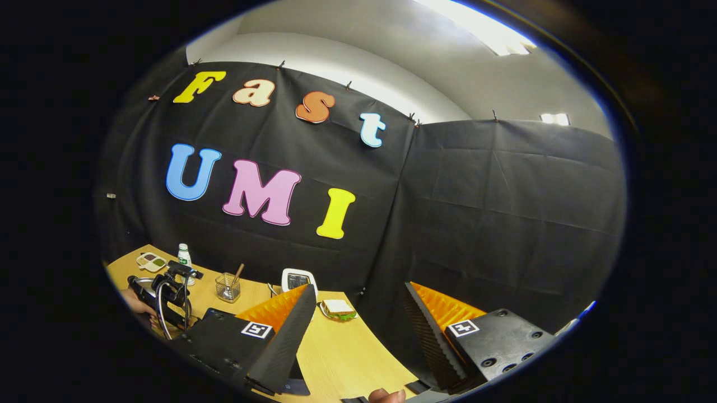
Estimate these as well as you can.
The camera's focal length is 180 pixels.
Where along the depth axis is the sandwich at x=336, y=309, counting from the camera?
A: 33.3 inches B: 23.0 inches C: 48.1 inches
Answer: B
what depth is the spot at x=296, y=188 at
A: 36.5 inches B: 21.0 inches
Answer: A
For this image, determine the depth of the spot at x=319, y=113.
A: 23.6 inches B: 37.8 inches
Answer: B
